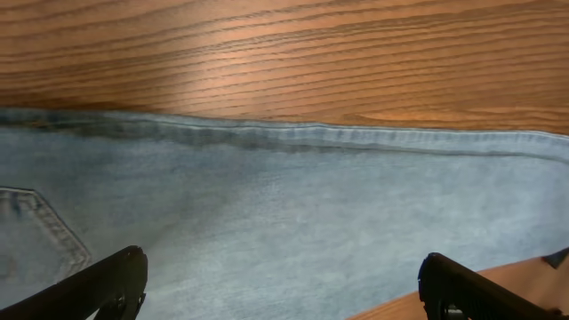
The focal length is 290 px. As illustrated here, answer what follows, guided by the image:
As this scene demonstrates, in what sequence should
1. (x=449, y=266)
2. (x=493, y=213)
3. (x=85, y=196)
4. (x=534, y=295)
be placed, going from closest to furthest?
(x=449, y=266)
(x=85, y=196)
(x=493, y=213)
(x=534, y=295)

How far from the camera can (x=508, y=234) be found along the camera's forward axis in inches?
16.10

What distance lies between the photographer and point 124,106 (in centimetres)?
20.9

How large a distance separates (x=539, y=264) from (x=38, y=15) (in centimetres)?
67.6

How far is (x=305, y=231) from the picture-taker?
11.36 inches

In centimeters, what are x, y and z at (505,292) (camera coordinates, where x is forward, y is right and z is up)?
(6.6, 5.1, -3.0)

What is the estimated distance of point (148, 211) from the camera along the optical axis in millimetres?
232

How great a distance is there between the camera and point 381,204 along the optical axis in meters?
0.31

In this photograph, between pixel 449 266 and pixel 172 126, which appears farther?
pixel 172 126

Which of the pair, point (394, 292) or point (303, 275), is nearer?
point (303, 275)

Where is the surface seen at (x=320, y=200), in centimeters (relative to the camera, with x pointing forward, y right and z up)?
(28.5, 3.4, -3.9)

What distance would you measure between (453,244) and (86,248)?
406 millimetres

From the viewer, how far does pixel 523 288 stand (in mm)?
457

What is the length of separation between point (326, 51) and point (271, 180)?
12.4 centimetres

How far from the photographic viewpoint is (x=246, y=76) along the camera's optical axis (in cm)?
23.4

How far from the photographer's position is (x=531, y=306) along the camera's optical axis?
2.38 inches

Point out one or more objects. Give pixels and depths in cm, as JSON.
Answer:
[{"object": "stitched back pocket", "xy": [40, 231], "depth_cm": 21.0}]

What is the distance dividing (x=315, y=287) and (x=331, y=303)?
3.5cm
